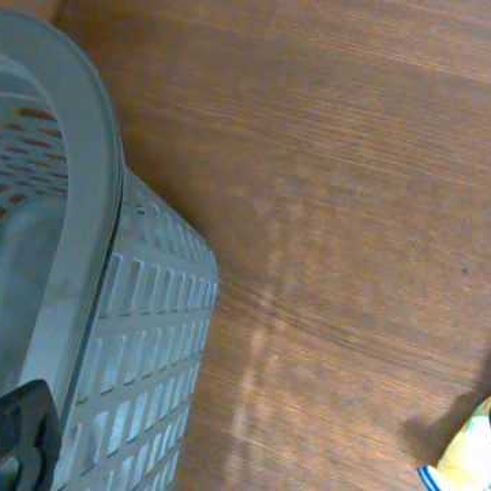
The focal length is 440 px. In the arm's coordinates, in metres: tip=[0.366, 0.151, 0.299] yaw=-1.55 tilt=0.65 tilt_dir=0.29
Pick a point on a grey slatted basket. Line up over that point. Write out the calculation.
Grey slatted basket: at (4, 227)
Spot straight below the gripper: (345, 343)
Error right in the picture ~ -0.324 m
Error up in the picture ~ 0.108 m
Picture right, in the arm's axes = (cos(yaw), sin(yaw)) = (cos(-1.55), sin(-1.55)) = (0.021, -1.000)
Picture up, in the arm's axes = (-sin(yaw), cos(yaw)) = (1.000, 0.021)
Move = error right * picture right + error up * picture up = -0.324 * (0.021, -1.000) + 0.108 * (1.000, 0.021) = (0.101, 0.326) m
New position = tip + move = (0.366, 0.151) + (0.101, 0.326) = (0.467, 0.477) m
Distance to move = sqrt(0.101**2 + 0.326**2) = 0.341 m
Lined up already (within 0.02 m)? 0.341 >= 0.02, so no
